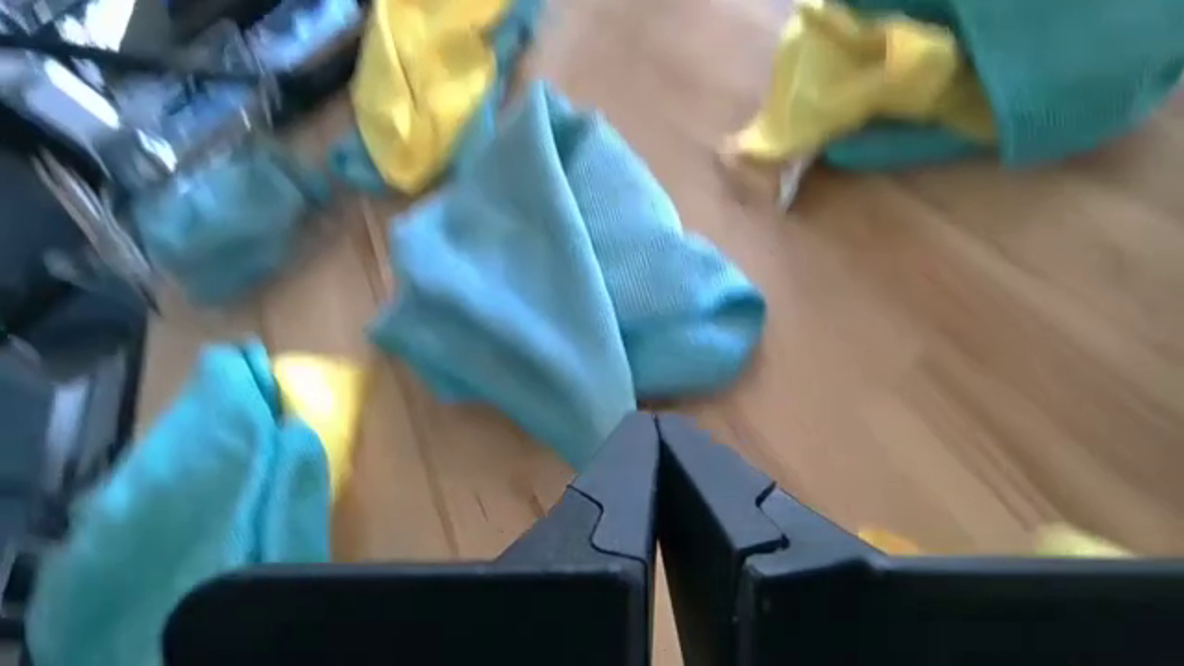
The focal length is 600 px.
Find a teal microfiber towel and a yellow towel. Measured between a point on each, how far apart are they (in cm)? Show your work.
Teal microfiber towel: at (574, 311), depth: about 26.0 cm
Yellow towel: at (322, 382), depth: about 35.1 cm
Difference in the image plane: about 15.7 cm
Depth difference = 35.1 - 26.0 = 9.1 cm
Straight-line distance = sqrt(difference in the image plane^2 + depth difference^2) = sqrt(15.7^2 + 9.1^2) = 18.1 cm
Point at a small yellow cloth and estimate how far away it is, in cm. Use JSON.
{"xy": [864, 67], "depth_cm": 26.6}
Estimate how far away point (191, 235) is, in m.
0.454
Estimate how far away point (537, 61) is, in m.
0.489
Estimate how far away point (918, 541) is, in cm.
20.3
